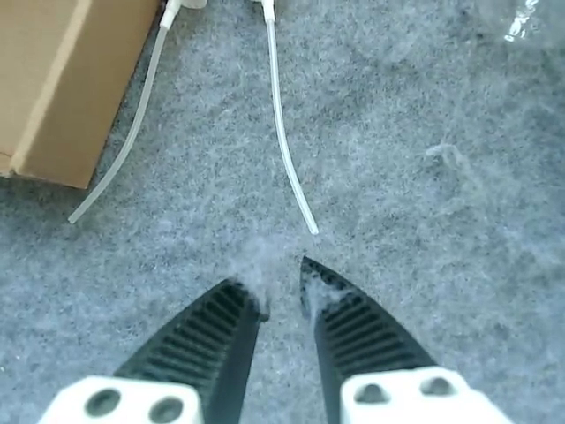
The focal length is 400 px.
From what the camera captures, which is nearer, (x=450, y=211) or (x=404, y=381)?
(x=404, y=381)

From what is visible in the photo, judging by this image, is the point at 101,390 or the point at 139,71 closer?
the point at 101,390

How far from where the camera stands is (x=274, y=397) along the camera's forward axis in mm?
159

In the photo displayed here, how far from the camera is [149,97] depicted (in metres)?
0.18

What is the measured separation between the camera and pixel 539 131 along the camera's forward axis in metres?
0.16

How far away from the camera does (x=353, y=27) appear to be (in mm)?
170

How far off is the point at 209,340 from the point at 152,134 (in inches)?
4.39

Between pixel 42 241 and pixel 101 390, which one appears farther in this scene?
pixel 42 241

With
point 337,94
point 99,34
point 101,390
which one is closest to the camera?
point 101,390

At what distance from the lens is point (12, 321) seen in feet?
0.58

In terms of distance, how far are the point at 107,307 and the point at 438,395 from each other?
0.14m

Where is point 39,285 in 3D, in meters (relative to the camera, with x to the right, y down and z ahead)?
(-0.107, 0.033, 0.176)

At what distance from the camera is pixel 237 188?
17.0cm

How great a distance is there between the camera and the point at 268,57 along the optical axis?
17.4 cm

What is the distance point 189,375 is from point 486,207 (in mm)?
129

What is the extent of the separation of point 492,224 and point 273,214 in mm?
86

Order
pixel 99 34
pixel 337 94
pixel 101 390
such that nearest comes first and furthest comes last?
pixel 101 390 < pixel 99 34 < pixel 337 94

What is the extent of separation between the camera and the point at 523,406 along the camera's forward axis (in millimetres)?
148

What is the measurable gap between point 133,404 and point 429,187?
0.13 metres

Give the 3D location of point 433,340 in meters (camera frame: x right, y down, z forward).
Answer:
(0.058, 0.050, 0.154)

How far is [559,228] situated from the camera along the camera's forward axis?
6.01 inches

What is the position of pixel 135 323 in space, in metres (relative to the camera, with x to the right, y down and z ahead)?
(-0.062, 0.048, 0.169)

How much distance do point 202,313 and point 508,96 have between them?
0.14 m
